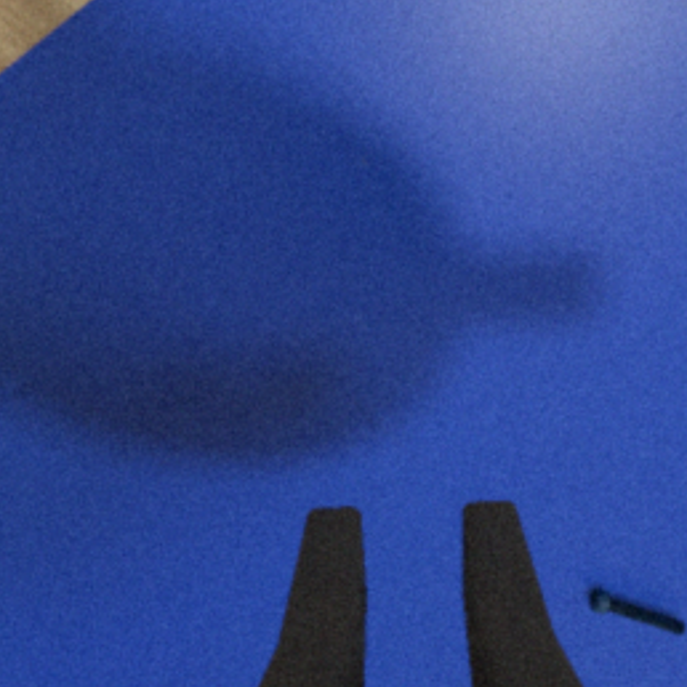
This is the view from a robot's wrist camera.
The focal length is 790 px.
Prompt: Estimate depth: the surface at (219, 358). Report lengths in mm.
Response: 185 mm

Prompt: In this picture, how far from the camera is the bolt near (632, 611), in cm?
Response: 22.1 cm

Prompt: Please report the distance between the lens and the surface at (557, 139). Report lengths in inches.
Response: 5.9 in

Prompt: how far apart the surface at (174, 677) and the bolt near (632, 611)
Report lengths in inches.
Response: 5.2 in

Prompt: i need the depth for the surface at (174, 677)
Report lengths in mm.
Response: 253 mm

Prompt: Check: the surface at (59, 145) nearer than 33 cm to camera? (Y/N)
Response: Y

